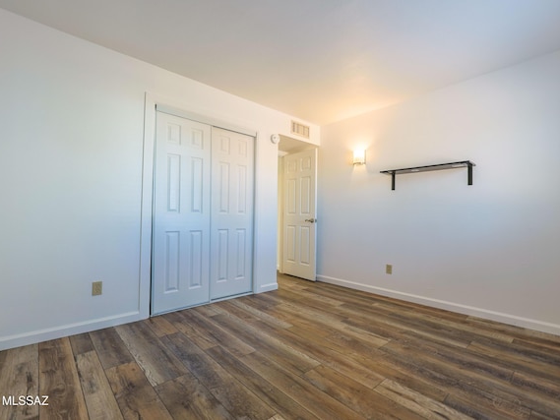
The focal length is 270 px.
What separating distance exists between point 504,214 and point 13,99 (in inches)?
164

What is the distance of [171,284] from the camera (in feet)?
8.85

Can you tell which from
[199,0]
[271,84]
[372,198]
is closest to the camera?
[199,0]

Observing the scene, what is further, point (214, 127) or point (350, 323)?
point (214, 127)

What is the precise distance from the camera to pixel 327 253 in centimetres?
405

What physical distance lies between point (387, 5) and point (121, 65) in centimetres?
223

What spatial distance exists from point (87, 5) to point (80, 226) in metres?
1.61

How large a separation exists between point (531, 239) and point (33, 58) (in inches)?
171

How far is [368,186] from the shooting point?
361cm

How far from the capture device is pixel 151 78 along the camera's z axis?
8.38 feet

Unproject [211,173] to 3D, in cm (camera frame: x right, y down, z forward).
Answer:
(-77, -41, 299)

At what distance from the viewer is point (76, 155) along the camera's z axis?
2.14 meters

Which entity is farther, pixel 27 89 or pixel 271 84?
pixel 271 84

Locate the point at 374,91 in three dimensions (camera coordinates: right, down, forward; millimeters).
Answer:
(1074, -1343, 3055)

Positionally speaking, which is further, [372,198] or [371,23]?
[372,198]

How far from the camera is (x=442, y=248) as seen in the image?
9.64 feet

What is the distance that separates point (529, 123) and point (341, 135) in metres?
2.06

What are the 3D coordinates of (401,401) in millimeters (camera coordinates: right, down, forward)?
(640, 1016, 1423)

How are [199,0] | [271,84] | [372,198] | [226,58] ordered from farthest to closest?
[372,198]
[271,84]
[226,58]
[199,0]

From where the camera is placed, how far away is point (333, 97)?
126 inches

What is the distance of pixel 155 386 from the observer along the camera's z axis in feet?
4.96

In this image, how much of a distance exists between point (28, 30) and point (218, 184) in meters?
1.92

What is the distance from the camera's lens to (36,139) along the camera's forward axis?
1989 millimetres
